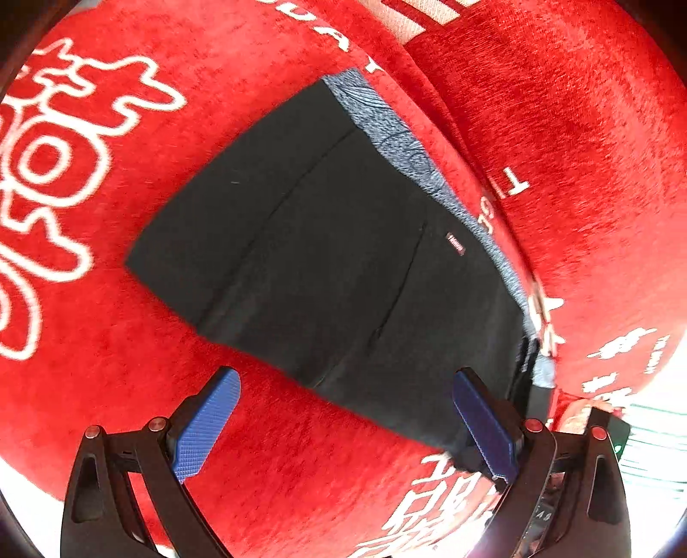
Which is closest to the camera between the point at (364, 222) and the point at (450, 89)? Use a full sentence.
Looking at the point at (364, 222) and the point at (450, 89), the camera sits closer to the point at (364, 222).
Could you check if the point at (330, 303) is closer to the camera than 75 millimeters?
no
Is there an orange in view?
no
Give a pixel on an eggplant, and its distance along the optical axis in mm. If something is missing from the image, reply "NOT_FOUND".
NOT_FOUND
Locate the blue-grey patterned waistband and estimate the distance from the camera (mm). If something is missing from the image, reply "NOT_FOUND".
(387, 129), 167 millimeters
